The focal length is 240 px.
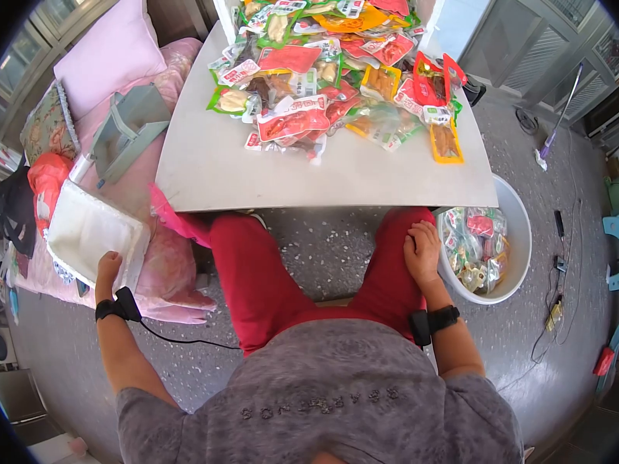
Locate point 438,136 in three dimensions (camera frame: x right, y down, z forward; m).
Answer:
(0.278, -0.208, 0.428)

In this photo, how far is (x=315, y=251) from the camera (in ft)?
2.892

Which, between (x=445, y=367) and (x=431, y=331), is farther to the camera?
(x=431, y=331)

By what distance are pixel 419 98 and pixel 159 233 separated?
711 millimetres

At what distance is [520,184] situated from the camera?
2.889 ft

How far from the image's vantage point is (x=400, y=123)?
1.411ft

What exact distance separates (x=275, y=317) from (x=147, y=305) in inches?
13.63

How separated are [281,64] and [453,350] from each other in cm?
64.1

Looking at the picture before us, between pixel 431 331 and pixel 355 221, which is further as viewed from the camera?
pixel 355 221

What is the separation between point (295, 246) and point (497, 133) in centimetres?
127.5

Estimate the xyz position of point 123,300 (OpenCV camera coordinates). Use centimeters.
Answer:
(-35.9, 13.0, 33.5)

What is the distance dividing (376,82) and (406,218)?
0.296 m

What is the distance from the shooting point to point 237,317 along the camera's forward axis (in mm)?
437

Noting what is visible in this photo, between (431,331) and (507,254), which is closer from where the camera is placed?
(431,331)

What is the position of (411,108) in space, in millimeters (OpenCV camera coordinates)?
(220, -271, 430)

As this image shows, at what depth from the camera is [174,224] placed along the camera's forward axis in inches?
17.49

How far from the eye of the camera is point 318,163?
432 millimetres

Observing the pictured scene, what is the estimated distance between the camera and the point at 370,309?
0.435 metres

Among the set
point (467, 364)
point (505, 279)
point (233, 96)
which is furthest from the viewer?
point (505, 279)

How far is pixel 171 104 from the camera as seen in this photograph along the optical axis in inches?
22.09

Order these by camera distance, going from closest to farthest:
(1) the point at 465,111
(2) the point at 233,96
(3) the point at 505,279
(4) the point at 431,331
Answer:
(4) the point at 431,331
(2) the point at 233,96
(1) the point at 465,111
(3) the point at 505,279

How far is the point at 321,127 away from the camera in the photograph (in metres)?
0.417

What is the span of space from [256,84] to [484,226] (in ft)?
2.926
